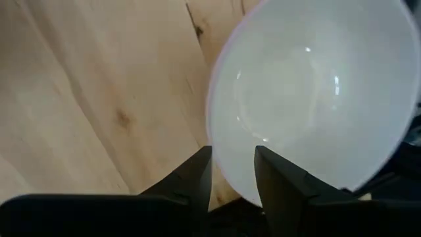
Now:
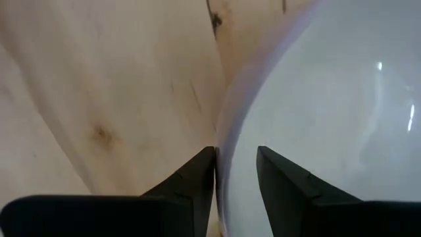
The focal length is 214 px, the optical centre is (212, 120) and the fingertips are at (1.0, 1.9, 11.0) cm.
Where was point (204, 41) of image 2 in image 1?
[190, 46]
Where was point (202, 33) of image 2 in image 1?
[188, 40]
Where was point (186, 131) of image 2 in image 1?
[183, 112]
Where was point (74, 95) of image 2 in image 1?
[102, 89]
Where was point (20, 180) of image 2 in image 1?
[64, 160]
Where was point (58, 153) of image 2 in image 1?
[91, 135]
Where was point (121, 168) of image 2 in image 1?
[137, 144]
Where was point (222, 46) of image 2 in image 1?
[205, 49]
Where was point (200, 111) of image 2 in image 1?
[192, 94]
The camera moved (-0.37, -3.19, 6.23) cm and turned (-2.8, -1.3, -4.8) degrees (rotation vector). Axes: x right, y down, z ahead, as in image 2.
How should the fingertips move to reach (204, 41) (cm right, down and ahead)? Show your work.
Same point in image 1: (190, 46)
Lens distortion: small
Corrected for the turn = (190, 46) rotated by (2.8, 1.3, 4.8) degrees = (201, 33)
Shift in y = 33 - 41 = -8 px, too small to triangulate
Depth by eye ≈ 15.6 cm
Right of the camera = (x - centre x) × depth / focal length = (204 - 212) × 15.6 / 214 = -0.6 cm
Down from the camera = (y - centre y) × depth / focal length = (41 - 120) × 15.6 / 214 = -5.8 cm
Offset = (right, down, depth) - fingertips = (-0.6, -5.8, 15.6) - (1.0, 1.9, 11.0) = (-1.6, -7.7, 4.6) cm
Is that point where the fingertips would close? no
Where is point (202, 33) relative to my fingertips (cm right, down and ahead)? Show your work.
Same point in image 1: (188, 40)
Lens distortion: small
Corrected for the turn = (188, 40) rotated by (2.8, 1.3, 4.8) degrees = (200, 26)
Shift in y = 26 - 33 = -7 px, too small to triangulate
Depth by eye ≈ 15.4 cm
Right of the camera = (x - centre x) × depth / focal length = (202 - 212) × 15.4 / 214 = -0.7 cm
Down from the camera = (y - centre y) × depth / focal length = (33 - 120) × 15.4 / 214 = -6.3 cm
Offset = (right, down, depth) - fingertips = (-0.7, -6.3, 15.4) - (1.0, 1.9, 11.0) = (-1.7, -8.2, 4.4) cm
Is that point where the fingertips would close? no
